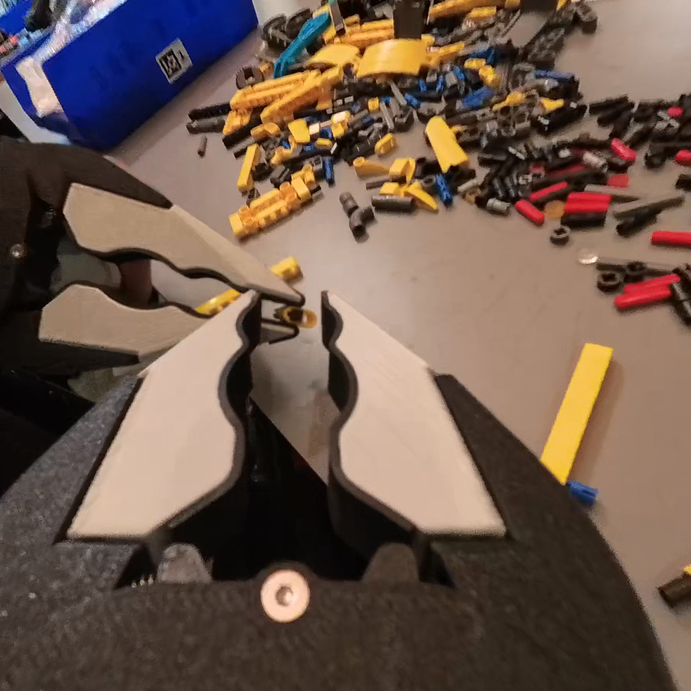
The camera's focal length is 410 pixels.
In terms of distance from the camera, by what margin does pixel [492, 232] exceed the flat yellow bar at pixel [576, 414]? (in inches)
2.5
Determine whether the grey tabletop at pixel [470, 323] or the blue bin at pixel [136, 58] is closer to the camera.
grey tabletop
Distance, the flat yellow bar at pixel [576, 414] to the grey tabletop at pixel [470, 323]? (in inches)
2.1
i need the depth for pixel [396, 212]
(in inches)
9.3
